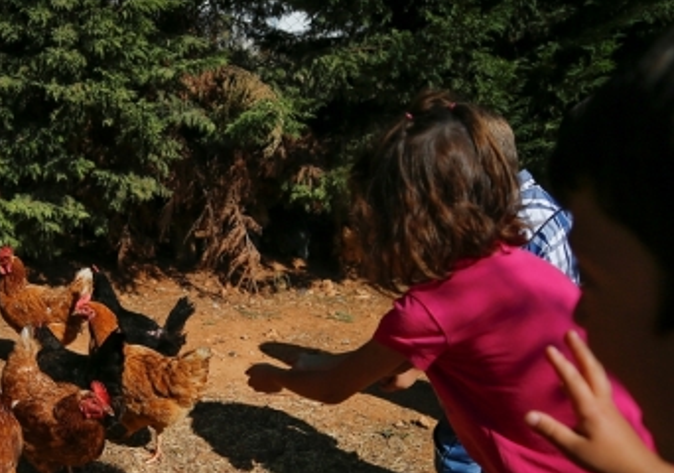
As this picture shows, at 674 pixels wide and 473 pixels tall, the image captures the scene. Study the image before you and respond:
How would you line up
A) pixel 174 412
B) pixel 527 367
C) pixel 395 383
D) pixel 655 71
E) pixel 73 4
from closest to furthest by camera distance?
pixel 655 71
pixel 527 367
pixel 395 383
pixel 174 412
pixel 73 4

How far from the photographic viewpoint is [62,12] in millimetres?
5413

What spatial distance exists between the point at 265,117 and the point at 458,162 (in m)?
4.78

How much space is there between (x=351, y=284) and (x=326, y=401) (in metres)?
5.92

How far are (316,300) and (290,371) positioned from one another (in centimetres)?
532

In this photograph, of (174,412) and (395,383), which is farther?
(174,412)

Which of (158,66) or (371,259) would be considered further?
(158,66)

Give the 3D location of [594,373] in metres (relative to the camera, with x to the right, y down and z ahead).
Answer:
(0.38, 0.21, 1.00)

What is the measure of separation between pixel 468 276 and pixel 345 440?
2990 millimetres

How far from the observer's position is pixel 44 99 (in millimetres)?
5538

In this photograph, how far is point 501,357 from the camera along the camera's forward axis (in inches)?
59.1

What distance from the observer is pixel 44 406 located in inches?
128

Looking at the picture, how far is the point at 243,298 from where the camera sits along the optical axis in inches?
271

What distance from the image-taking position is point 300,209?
7.84m

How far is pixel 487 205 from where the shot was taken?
159 cm

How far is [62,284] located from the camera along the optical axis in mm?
6469

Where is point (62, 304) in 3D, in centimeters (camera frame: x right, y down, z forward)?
(-215, 53, 499)

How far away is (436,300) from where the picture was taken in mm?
1479

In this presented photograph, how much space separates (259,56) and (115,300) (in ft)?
9.98

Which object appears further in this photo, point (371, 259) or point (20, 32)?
point (20, 32)

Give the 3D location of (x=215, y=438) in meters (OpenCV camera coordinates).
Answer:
(-0.79, 1.31, 4.17)

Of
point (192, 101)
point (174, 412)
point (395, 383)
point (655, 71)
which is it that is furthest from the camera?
point (192, 101)

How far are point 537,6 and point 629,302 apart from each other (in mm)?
6784
